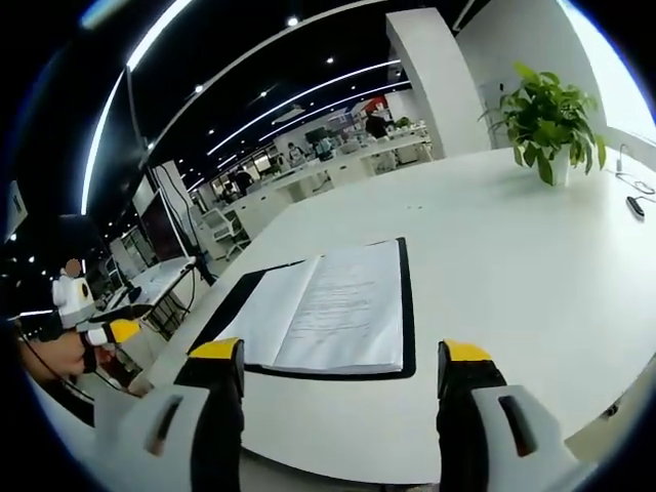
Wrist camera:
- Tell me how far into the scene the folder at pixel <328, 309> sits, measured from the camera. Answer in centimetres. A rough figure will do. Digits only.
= 35
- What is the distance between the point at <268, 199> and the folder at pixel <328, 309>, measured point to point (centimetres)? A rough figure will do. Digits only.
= 259
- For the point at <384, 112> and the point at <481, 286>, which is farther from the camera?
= point at <384, 112>
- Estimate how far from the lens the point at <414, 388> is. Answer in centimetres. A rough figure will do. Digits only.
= 19
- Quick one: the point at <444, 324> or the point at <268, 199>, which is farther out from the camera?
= point at <268, 199>
